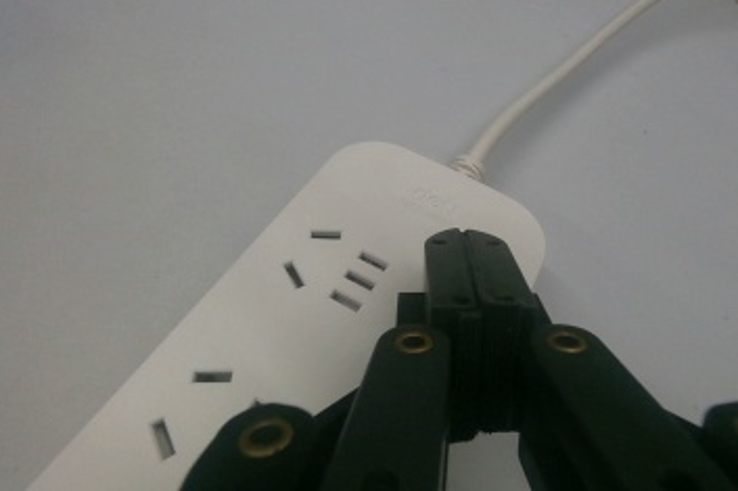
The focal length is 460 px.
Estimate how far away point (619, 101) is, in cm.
21.8
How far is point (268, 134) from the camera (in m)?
0.178
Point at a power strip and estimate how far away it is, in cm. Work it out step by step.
Position in the image: (272, 341)
Endpoints: (86, 427), (486, 187)
Size in pixels = √((486 − 86)² + (427 − 187)²) = 466 px
Real size ≈ 11.1 cm
Distance = focal length × real size ÷ size in pixels = 460 × 11.1 ÷ 466 = 11.0 cm
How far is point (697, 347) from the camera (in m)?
0.149
